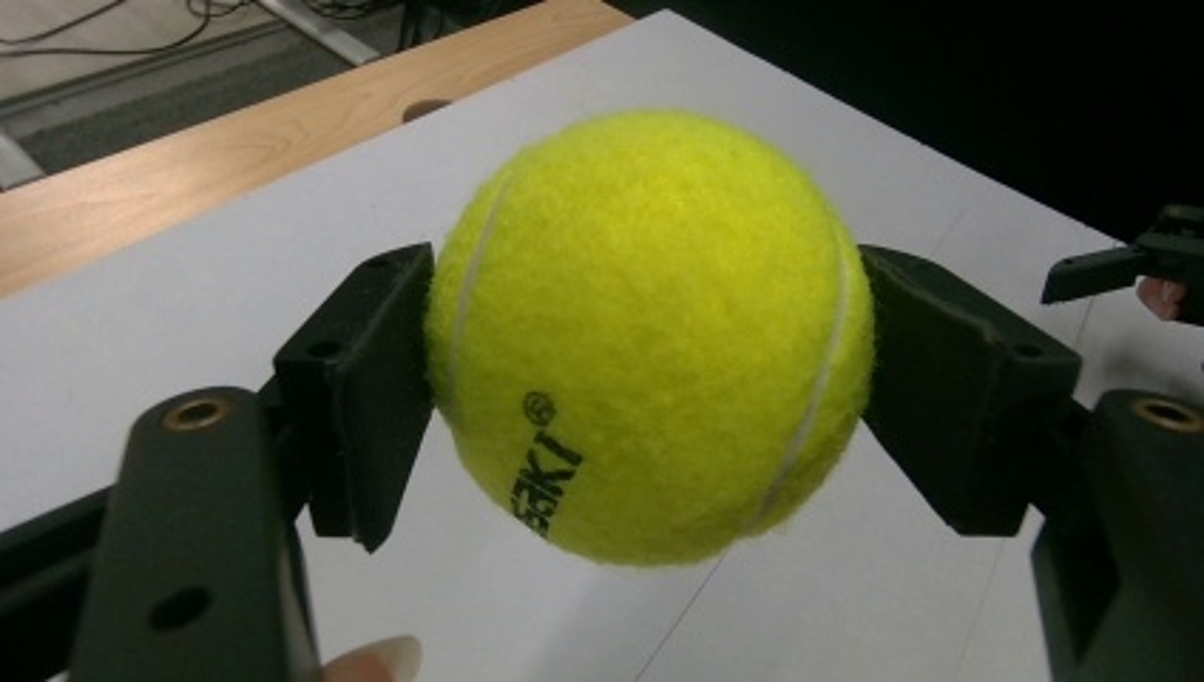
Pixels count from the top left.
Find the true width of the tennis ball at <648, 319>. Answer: 5.3 cm
